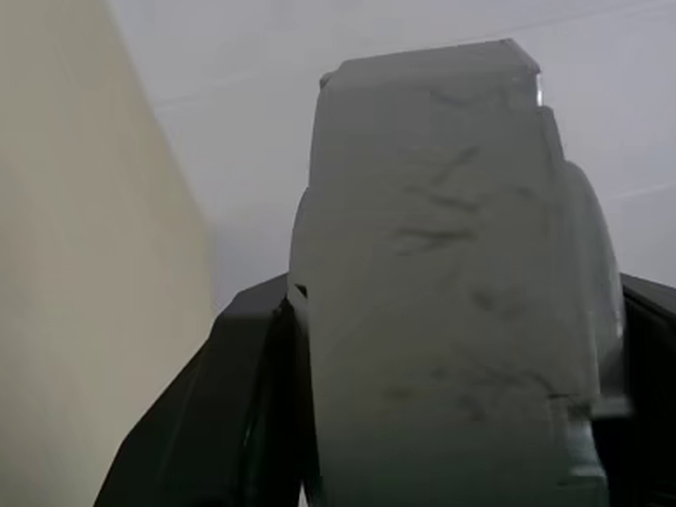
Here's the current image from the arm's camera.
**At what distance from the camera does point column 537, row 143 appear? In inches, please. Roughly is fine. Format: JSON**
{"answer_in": 3}

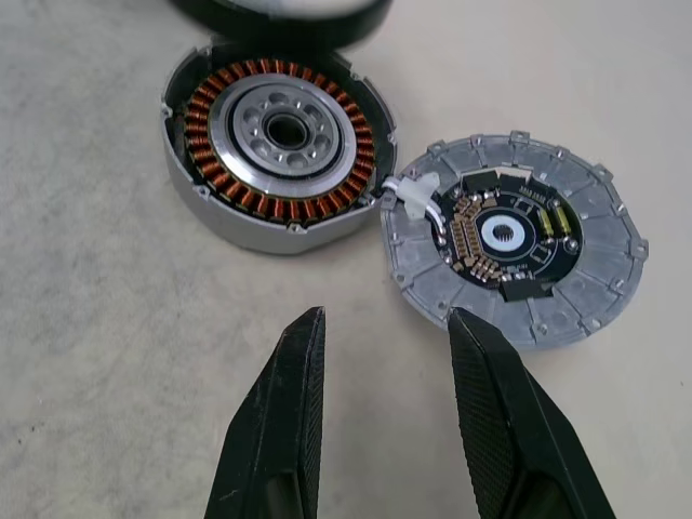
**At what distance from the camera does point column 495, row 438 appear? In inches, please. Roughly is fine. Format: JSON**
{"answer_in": 3}

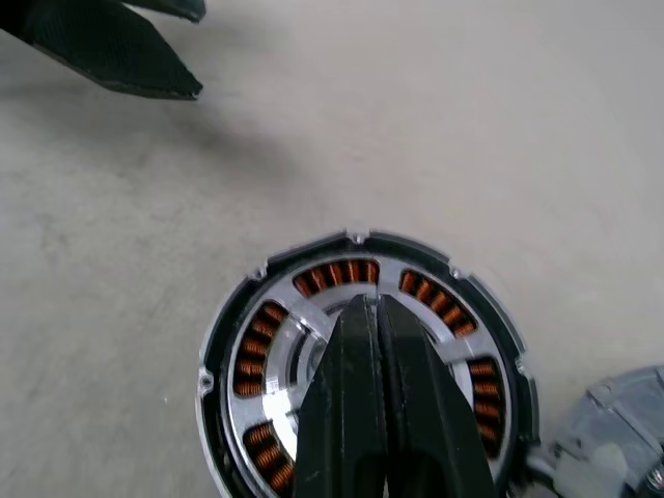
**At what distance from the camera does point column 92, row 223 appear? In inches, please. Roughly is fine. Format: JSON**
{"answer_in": 5}

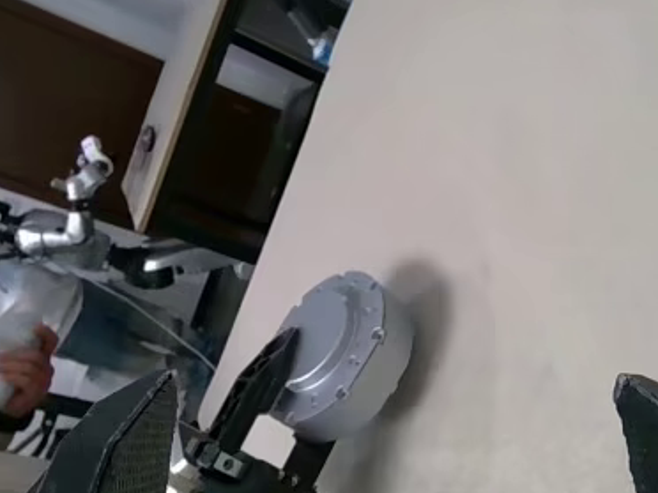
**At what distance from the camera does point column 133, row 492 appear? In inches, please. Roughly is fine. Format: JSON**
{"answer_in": 3}

